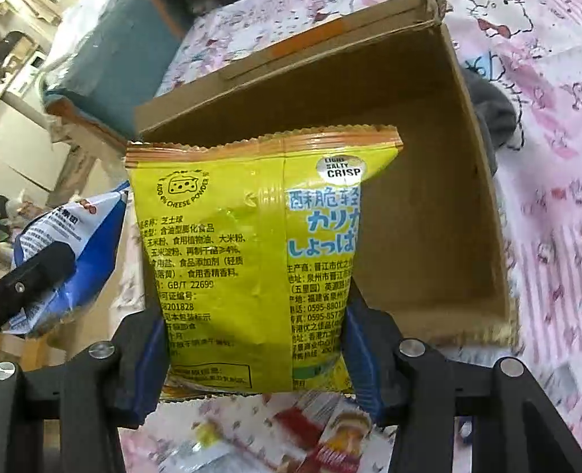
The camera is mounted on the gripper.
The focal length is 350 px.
Depth ordering question: the point at (207, 406) in front of the point at (302, 107) relative to the camera? no
The point at (207, 406) from the point at (152, 40), distance? 0.787 m or so.
Work out how far the point at (152, 40) is from the camera's viewpoint. Looks like 0.701 m.
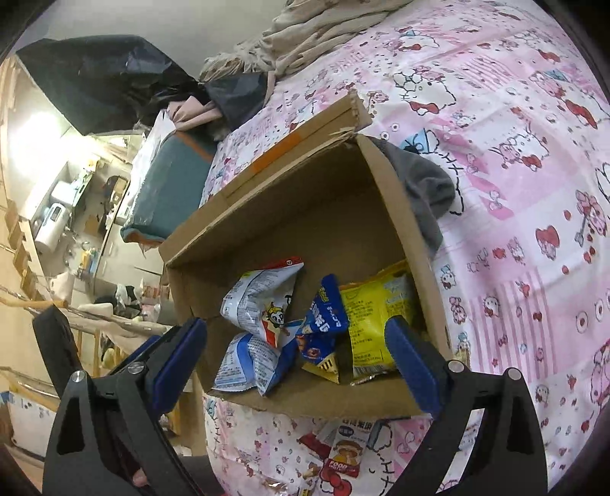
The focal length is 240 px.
Depth ordering question: the point at (297, 396) in front of the point at (158, 279) relative to the camera? yes
The point at (297, 396) from the point at (158, 279), distance? 2.686 m or so.
Work out how far the point at (216, 206) is from the camera's viewpoint. Looks like 0.392 m.
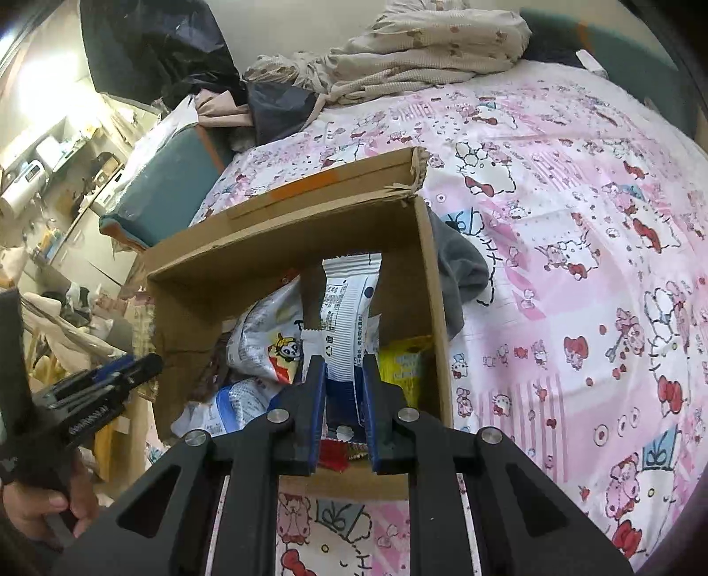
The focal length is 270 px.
Depth ordering question: the point at (477, 342) in front of the point at (525, 407) relative to the camera? no
The point at (322, 139) from the point at (525, 407), distance? 0.692 m or so.
Work out how far the point at (322, 139) is from the camera's viewpoint. Looks like 0.619 m.
